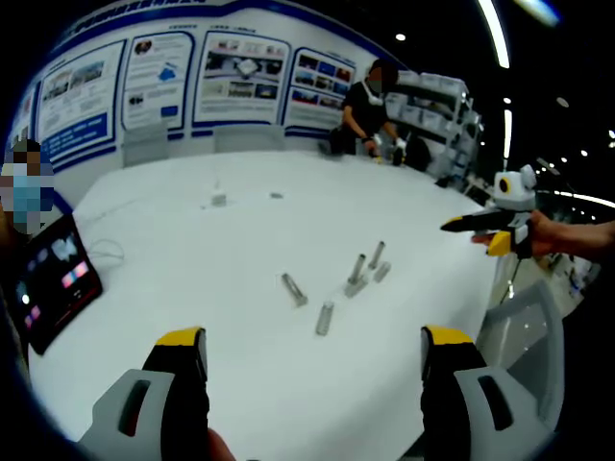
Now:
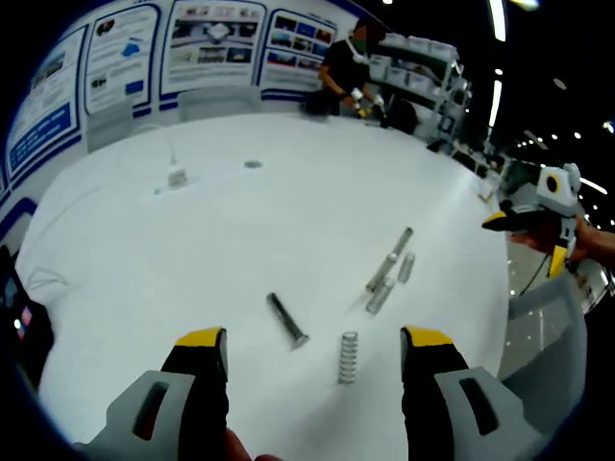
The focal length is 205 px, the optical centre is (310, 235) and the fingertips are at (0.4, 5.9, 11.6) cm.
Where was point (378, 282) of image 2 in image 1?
[354, 276]
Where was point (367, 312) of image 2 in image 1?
[345, 296]
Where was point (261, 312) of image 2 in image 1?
[274, 289]
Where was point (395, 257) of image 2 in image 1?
[371, 262]
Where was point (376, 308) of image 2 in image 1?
[350, 295]
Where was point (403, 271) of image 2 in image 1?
[378, 273]
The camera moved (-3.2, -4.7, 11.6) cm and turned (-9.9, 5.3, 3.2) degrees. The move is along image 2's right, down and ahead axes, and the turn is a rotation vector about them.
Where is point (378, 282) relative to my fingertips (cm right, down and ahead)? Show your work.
In image 1: (354, 276)
Lens distortion: small
Corrected for the turn = (354, 276) rotated by (9.9, -5.3, -3.2) degrees = (335, 238)
Disparity in y = 238 - 282 = -44 px
Pixels from centre = 238 - 235 = 3 px
Depth = (focal length * move down - pixels from centre * move ahead) / disparity = (205 * (-4.7) - 3 * 11.6) / (-44) = (-963.5 - 34.8) / (-44) = -998.3 / (-44) = 22.7 cm
Right of the camera ~ 7.9 cm
Down from the camera ~ 5.6 cm
From the fingertips = (right, down, depth) - fingertips = (7.9, 5.6, 22.7) - (0.4, 5.9, 11.6) = (7.5, -0.3, 11.1) cm
Between the fingers? no
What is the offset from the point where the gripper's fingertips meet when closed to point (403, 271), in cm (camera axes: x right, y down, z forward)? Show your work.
In image 1: (378, 273)
Lens distortion: too large to triangulate
Depth ~ 25.4 cm
Right of the camera ~ 12.5 cm
Down from the camera ~ 4.9 cm
From the fingertips = (right, down, depth) - fingertips = (12.5, 4.9, 25.4) - (0.4, 5.9, 11.6) = (12.1, -1.0, 13.8) cm
Between the fingers? no
